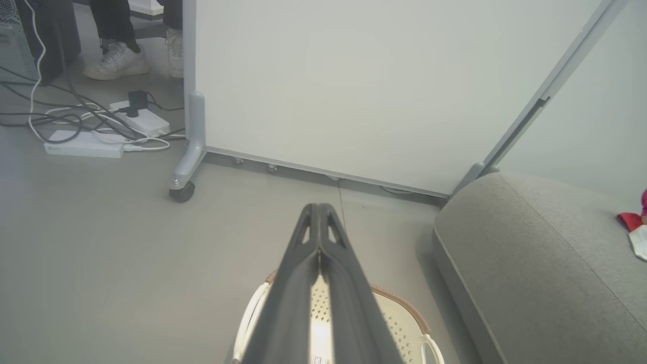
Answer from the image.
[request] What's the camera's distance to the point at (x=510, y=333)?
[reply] Depth: 45.2 cm.
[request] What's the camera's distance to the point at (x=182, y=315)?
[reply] Depth: 47.4 cm.
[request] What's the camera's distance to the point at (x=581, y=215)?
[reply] Depth: 46.9 cm.
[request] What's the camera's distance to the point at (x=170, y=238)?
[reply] Depth: 59.3 cm.
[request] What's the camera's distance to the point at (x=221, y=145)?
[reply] Depth: 78.4 cm.
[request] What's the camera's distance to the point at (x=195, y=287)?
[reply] Depth: 52.2 cm.
